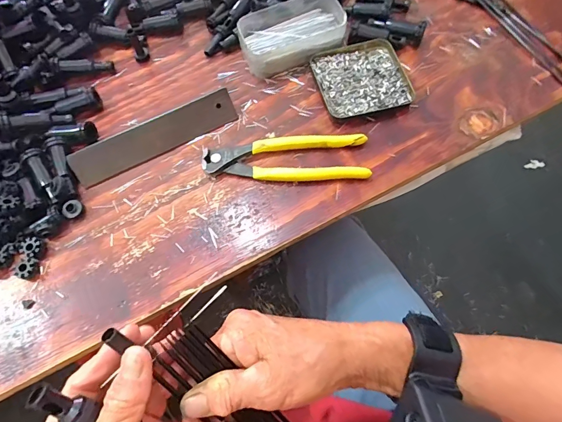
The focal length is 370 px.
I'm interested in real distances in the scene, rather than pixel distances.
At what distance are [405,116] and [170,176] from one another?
25.8cm

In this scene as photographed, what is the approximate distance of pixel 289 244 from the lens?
0.355 meters

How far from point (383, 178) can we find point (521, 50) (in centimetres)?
22.6

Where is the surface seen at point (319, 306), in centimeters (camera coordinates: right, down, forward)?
(4.9, 11.9, 46.3)

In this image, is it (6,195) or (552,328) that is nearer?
(6,195)

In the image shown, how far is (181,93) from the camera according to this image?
1.391ft

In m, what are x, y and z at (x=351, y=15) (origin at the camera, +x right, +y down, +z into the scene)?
(0.084, -0.234, 0.442)

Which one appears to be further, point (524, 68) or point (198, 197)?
point (524, 68)

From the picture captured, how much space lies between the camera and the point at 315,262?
474 mm

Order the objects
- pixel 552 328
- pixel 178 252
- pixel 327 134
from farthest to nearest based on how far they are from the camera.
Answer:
pixel 552 328 → pixel 327 134 → pixel 178 252

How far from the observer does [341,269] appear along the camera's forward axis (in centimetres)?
46.6

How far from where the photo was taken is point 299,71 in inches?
16.94

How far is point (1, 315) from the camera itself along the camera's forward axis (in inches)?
13.16

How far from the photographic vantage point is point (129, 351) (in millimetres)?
223

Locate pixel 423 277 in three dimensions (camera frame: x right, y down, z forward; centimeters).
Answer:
(39.6, 18.3, 102.6)

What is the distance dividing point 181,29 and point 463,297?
0.946 m

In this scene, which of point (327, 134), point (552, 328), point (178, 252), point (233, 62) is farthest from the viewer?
point (552, 328)

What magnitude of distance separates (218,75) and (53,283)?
278 mm

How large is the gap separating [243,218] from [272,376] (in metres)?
0.168

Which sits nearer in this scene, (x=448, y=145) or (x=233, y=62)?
(x=448, y=145)

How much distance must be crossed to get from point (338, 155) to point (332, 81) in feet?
0.300

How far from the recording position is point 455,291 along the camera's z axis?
3.288ft

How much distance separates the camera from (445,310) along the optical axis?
972mm
